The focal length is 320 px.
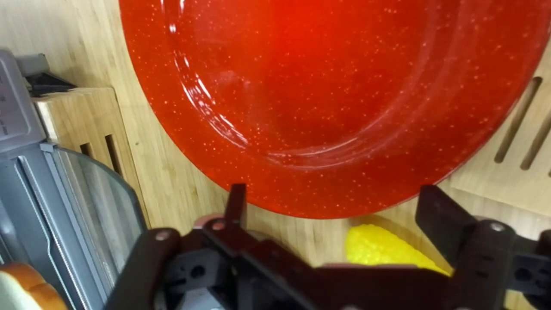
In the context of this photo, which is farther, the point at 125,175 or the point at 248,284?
the point at 125,175

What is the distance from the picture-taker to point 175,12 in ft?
0.783

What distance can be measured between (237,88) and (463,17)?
150mm

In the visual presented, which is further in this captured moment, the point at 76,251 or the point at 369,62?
the point at 76,251

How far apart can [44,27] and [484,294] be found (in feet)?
1.437

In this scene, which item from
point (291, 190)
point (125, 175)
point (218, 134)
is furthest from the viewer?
point (125, 175)

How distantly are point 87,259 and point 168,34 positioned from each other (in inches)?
9.03

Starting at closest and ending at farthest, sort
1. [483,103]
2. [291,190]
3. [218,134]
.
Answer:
[483,103] < [291,190] < [218,134]

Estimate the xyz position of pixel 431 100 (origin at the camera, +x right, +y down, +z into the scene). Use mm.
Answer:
(85, -31, 172)

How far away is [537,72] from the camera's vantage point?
15.3cm

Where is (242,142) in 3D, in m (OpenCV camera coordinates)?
(-0.026, -0.011, 0.249)

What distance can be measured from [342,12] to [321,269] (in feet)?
0.518

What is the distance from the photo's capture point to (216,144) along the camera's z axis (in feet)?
0.837

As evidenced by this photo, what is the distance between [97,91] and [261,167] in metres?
0.183

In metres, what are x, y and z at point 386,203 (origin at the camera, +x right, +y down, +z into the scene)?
(0.068, 0.029, 0.194)

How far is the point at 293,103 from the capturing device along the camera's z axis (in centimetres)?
22.3

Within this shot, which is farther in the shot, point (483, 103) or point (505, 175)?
point (505, 175)

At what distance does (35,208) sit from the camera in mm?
283

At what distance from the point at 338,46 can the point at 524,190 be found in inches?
5.24

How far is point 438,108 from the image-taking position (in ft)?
0.558

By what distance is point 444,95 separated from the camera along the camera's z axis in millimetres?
167

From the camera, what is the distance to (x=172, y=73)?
0.253 m

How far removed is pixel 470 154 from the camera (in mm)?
165
